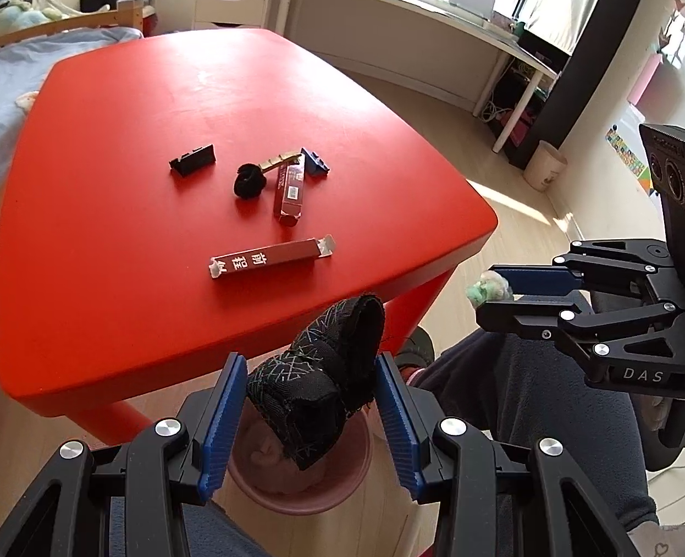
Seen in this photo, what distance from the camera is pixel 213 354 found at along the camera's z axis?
8.17 inches

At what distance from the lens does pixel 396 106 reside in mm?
1665

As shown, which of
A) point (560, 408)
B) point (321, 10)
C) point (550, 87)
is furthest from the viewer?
point (321, 10)

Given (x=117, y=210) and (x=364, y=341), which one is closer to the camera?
(x=364, y=341)

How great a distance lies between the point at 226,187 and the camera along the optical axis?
11.18 inches

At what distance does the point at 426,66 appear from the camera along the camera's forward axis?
1.760 m

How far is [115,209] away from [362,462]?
43.8 centimetres

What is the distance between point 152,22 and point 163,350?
90.76 inches

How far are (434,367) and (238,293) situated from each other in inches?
13.86

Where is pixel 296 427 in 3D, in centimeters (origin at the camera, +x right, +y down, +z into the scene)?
(-1.4, 4.9, 10.2)

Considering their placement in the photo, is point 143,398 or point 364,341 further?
point 143,398

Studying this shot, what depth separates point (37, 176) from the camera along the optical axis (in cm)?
23.1

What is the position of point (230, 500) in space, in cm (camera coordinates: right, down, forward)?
(-19.7, 41.2, 50.3)

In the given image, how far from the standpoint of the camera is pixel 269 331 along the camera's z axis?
8.81 inches

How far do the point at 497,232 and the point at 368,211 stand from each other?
109.3cm

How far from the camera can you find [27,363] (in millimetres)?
144

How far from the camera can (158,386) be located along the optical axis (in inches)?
7.90

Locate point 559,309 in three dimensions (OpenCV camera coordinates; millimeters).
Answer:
(107, 15, 141)

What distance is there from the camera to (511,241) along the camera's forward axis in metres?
1.217

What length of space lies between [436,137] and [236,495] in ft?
5.485

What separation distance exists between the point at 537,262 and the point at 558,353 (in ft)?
3.714

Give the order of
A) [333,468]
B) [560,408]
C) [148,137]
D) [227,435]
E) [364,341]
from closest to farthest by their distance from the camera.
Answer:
[227,435] → [364,341] → [560,408] → [148,137] → [333,468]

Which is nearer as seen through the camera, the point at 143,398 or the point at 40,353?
the point at 40,353
